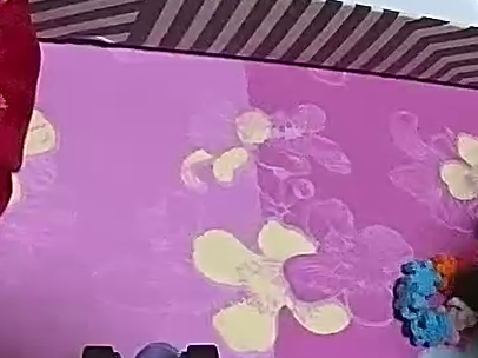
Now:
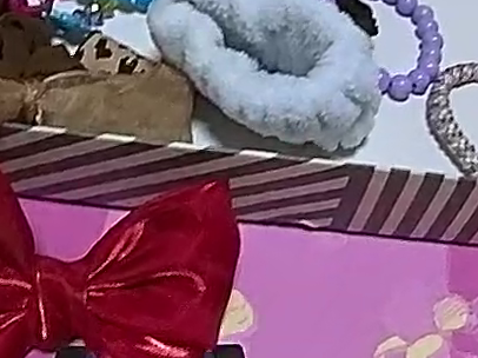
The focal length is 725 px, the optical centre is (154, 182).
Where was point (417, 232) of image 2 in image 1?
[215, 47]
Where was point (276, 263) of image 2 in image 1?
[75, 81]
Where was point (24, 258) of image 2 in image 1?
out of view
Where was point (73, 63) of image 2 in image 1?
out of view
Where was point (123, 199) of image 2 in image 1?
out of view
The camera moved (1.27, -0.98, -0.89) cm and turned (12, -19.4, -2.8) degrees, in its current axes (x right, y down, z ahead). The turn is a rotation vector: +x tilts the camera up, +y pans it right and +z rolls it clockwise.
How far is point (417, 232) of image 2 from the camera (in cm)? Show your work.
Same point in image 1: (215, 47)
Lens distortion: too large to triangulate
Depth by eye ~ 23.2 cm
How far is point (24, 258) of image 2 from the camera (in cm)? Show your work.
Same point in image 1: out of view, so can't triangulate
Depth by eye ~ 20.2 cm
